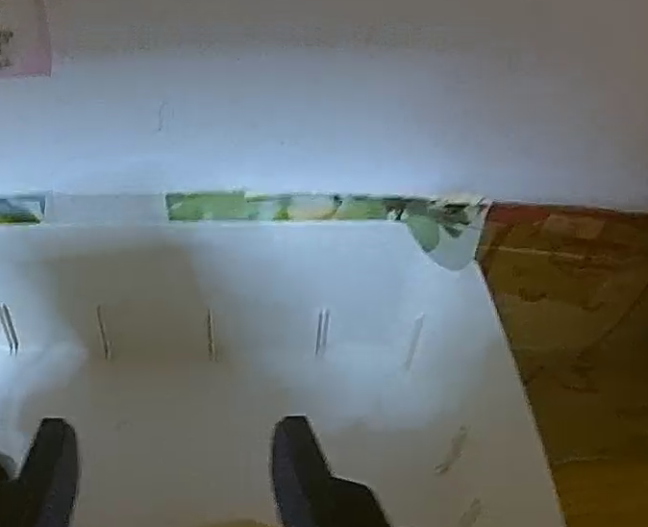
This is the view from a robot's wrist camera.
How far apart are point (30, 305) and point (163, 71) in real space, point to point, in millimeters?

Straight line: 149 mm.

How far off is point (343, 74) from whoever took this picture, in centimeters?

It's about 23.7 cm away.

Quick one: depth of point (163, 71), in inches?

Looks like 9.0 in.

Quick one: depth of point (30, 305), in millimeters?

The depth is 287 mm.

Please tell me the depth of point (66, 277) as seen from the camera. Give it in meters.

0.279 m, roughly.

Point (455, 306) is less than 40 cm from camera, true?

Yes.

